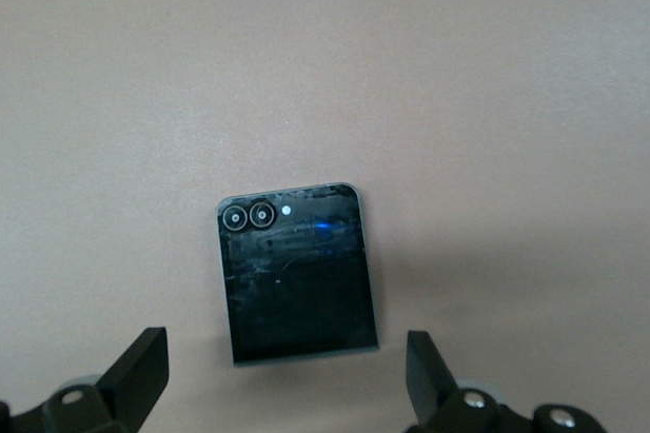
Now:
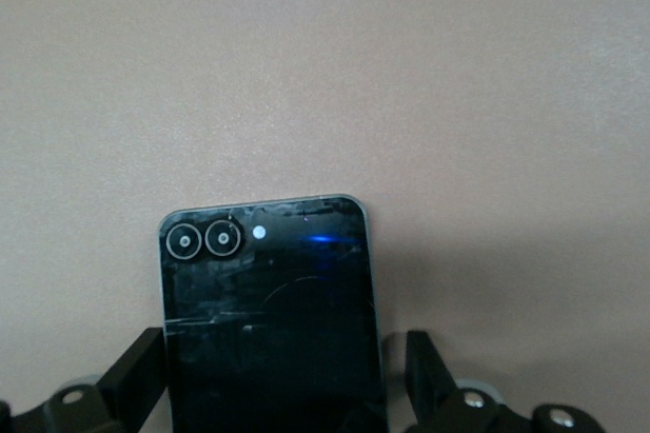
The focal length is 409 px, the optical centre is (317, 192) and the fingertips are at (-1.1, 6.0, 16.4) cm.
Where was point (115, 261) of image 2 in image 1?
[181, 236]
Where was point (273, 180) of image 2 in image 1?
[292, 174]
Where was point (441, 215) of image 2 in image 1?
[430, 206]
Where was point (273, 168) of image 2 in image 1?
[291, 165]
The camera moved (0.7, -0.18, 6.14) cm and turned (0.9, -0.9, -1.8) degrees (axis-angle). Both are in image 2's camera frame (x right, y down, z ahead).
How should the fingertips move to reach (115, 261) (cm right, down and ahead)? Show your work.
Same point in image 1: (181, 236)
Lens distortion: small
Without the rotation = (181, 236) rotated by (-0.9, 0.9, 1.8) degrees = (186, 238)
Shift in x = 186 - 115 = 71 px
Pixels from centre = 186 - 317 = -131 px
Depth = (focal length × move right - pixels from centre × move ahead) / shift = (409 × 0.7 - (-131) × 6.14) / 71 = (286.3 - (-804.34)) / 71 = 1090.64 / 71 = 15.4 cm
Right of the camera = (x - centre x) × depth / focal length = (115 - 317) × 15.4 / 409 = -7.6 cm
Down from the camera = (y - centre y) × depth / focal length = (261 - 192) × 15.4 / 409 = 2.6 cm
Offset = (right, down, depth) - fingertips = (-7.6, 2.6, 15.4) - (-1.1, 6.0, 16.4) = (-6.5, -3.4, -1.0) cm
Between the fingers? no
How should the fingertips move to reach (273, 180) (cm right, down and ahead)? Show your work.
Same point in image 1: (292, 174)
Lens distortion: small
Without the rotation = (292, 174) rotated by (-0.9, 0.9, 1.8) degrees = (299, 180)
Shift in x = 299 - 273 = 26 px
Pixels from centre = 299 - 317 = -18 px
Depth = (focal length × move right - pixels from centre × move ahead) / shift = (409 × 0.7 - (-18) × 6.14) / 26 = (286.3 - (-110.52)) / 26 = 396.82 / 26 = 15.3 cm
Right of the camera = (x - centre x) × depth / focal length = (273 - 317) × 15.3 / 409 = -1.6 cm
Down from the camera = (y - centre y) × depth / focal length = (180 - 192) × 15.3 / 409 = -0.4 cm
Offset = (right, down, depth) - fingertips = (-1.6, -0.4, 15.3) - (-1.1, 6.0, 16.4) = (-0.5, -6.4, -1.1) cm
Between the fingers? no
